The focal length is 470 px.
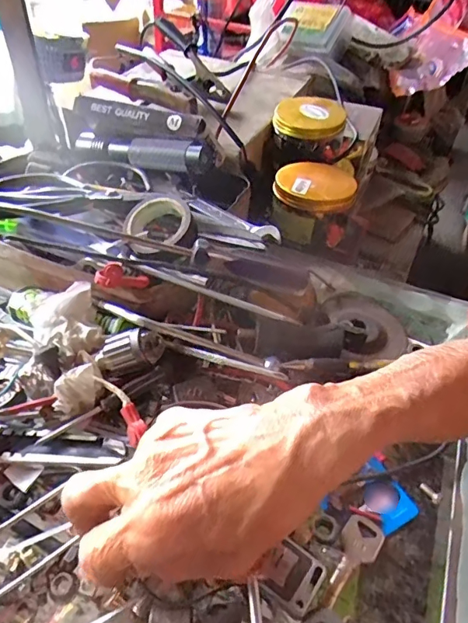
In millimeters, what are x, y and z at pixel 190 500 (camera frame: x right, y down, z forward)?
(-18, 81, 200)

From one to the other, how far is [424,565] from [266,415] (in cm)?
14.8

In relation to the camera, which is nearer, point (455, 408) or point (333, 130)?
point (455, 408)

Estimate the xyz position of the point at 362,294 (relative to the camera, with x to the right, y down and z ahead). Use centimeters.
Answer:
(12.3, -1.7, 44.6)

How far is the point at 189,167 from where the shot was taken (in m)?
0.43

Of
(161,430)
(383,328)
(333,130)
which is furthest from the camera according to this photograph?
(333,130)

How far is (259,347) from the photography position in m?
0.35

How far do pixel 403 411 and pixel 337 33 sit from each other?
84.1 cm

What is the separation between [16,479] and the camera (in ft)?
0.93

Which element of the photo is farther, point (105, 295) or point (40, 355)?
point (105, 295)

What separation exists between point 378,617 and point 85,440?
19.8 centimetres

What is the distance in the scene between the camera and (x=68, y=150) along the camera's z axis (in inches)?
18.96

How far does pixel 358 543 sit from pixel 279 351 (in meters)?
0.14

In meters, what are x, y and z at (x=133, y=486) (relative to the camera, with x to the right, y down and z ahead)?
(-0.045, 0.079, 0.210)

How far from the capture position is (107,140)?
487 mm

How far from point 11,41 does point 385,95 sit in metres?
0.62

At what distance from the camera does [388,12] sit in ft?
3.36

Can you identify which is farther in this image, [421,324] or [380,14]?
[380,14]

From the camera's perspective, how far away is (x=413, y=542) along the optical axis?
287 mm

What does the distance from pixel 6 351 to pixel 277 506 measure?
25.1 centimetres

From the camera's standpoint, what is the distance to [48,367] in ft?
1.04

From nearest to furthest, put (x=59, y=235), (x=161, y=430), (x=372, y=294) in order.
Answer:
1. (x=161, y=430)
2. (x=59, y=235)
3. (x=372, y=294)

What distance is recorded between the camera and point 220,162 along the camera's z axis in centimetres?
47.8
